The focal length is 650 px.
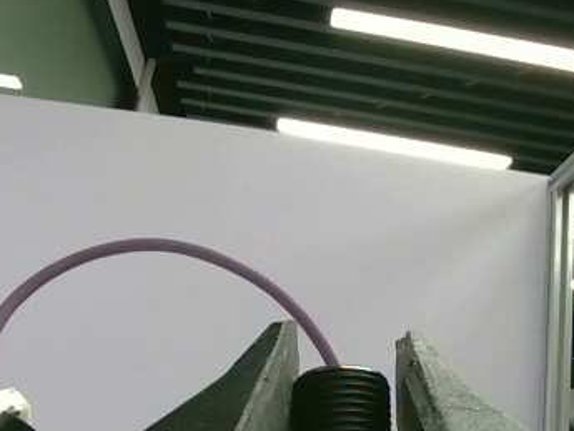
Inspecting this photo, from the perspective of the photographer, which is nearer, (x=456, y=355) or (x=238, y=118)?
(x=456, y=355)

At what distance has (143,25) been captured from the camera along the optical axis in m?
2.498

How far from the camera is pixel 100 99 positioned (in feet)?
7.996

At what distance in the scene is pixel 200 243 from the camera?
0.892m

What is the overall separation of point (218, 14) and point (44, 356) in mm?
1791

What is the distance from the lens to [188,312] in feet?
2.825

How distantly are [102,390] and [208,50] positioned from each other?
1976 millimetres

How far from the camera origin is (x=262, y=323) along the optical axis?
2.810 ft

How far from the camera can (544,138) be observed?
2.780 metres

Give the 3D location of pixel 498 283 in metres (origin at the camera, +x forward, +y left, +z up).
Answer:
(0.876, -0.293, -0.094)

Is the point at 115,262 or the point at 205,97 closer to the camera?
the point at 115,262

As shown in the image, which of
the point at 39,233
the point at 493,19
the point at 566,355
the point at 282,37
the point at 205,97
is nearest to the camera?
the point at 566,355

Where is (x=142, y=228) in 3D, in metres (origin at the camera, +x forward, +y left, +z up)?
(0.899, 0.194, -0.019)

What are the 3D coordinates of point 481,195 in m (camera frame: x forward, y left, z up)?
(0.916, -0.279, 0.028)

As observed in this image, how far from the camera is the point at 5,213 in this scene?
0.906 meters

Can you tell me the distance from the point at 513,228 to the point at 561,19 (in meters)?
1.468

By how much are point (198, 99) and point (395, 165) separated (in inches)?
84.26

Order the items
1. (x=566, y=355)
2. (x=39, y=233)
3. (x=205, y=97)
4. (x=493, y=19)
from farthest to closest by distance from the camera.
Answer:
(x=205, y=97)
(x=493, y=19)
(x=39, y=233)
(x=566, y=355)

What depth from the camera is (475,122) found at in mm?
2735

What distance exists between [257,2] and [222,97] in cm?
65.7

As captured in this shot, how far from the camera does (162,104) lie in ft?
9.677

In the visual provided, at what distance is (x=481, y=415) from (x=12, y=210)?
2.983ft

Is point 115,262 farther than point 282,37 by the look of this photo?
No
